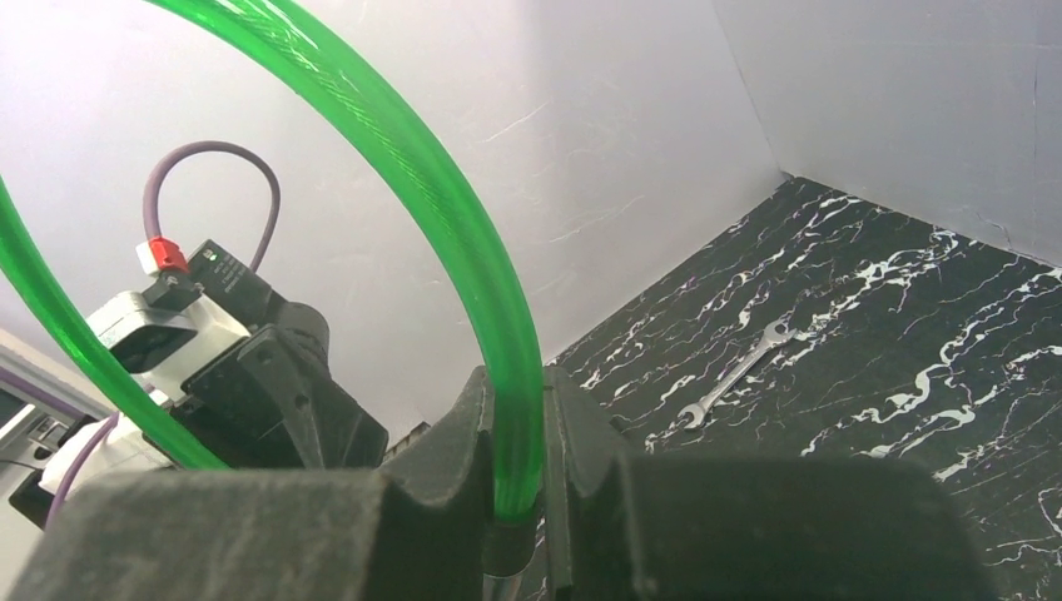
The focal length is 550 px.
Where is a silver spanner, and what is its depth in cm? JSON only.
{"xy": [779, 334], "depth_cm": 65.8}
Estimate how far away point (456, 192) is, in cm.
10.2
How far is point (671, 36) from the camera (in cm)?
75.3
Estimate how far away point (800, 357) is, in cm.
62.2
